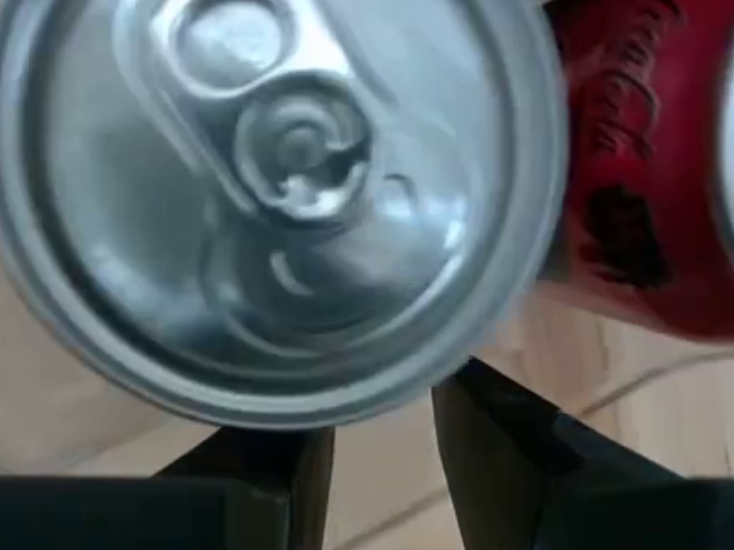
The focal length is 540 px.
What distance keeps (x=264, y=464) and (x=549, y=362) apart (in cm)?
17.9

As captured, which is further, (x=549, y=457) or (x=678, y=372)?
(x=678, y=372)

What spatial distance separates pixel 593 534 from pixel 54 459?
0.568 ft

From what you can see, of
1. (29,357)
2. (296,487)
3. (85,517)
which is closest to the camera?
(85,517)

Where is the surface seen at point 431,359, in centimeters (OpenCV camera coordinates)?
(0.8, 1.1, 7.1)

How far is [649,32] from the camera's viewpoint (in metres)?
0.071

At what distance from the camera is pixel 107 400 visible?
0.171 m

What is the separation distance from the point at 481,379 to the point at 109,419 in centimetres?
13.6

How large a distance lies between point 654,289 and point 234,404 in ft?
0.189

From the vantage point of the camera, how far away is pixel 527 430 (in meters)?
0.071

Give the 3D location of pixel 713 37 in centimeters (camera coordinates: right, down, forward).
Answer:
(4.0, -2.8, 6.6)

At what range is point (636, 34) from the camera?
73 millimetres

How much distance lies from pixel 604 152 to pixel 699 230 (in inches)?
0.60

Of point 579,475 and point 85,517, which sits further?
point 579,475

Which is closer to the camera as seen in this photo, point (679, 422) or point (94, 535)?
point (94, 535)

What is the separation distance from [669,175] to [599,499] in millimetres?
40

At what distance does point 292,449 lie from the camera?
6.5 cm

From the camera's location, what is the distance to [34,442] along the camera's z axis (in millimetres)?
166

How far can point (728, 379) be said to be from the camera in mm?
247

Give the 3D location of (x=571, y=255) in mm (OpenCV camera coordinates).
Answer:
(30, -3, 83)

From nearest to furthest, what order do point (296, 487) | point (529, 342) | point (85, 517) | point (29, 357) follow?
point (85, 517), point (296, 487), point (29, 357), point (529, 342)

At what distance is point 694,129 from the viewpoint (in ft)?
0.220

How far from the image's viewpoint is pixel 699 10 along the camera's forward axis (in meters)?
0.067
